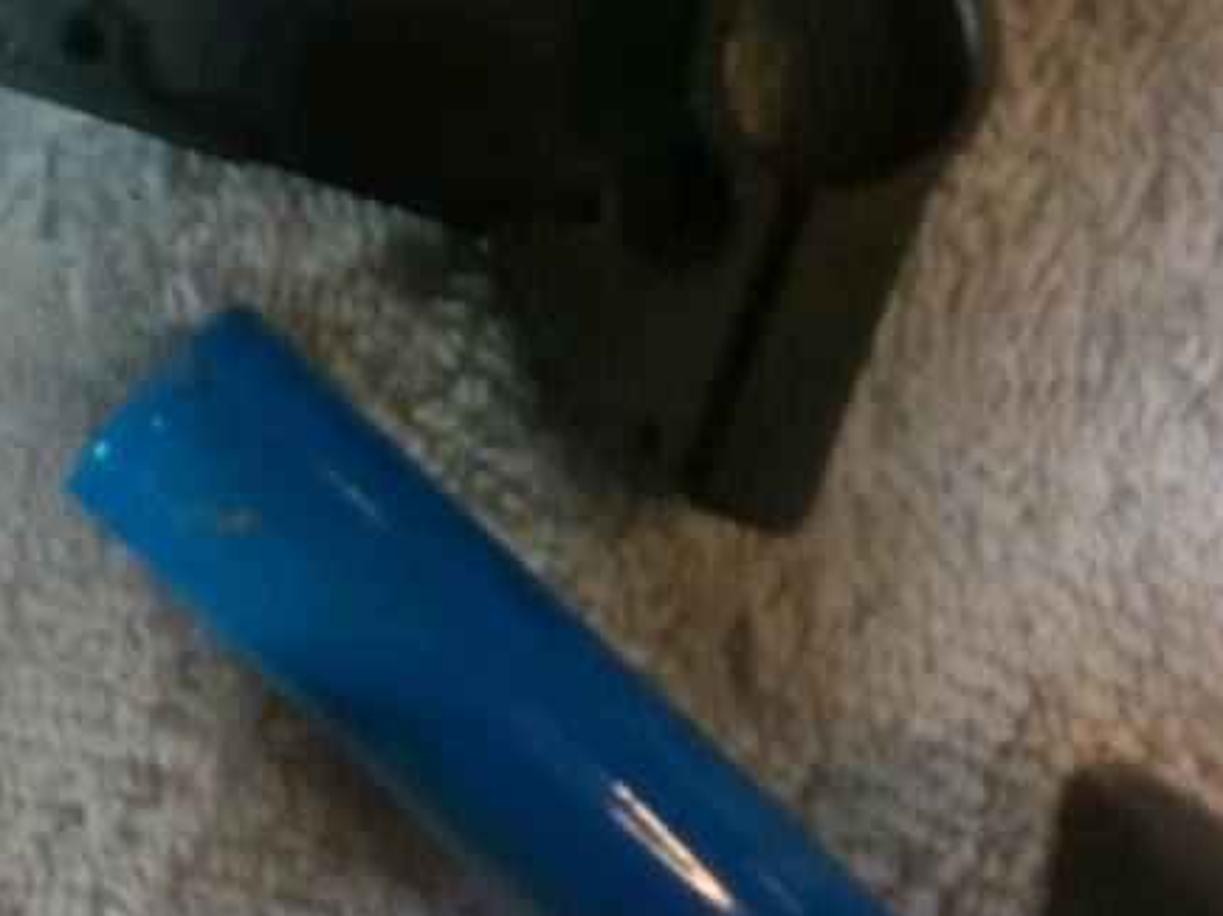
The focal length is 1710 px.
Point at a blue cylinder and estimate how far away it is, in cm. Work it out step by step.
Location: (263, 497)
Edge pixels: (421, 816), (593, 633)
Span in the image = sqrt((593 - 421)**2 + (816 - 633)**2) = 251 px
True span ~ 1.7 cm
Distance from the camera = focal length * true span / span in the image = 1710 * 1.7 / 251 = 11.6 cm
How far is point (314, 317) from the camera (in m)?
0.115
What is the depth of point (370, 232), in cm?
11.3
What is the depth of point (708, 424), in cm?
11.2
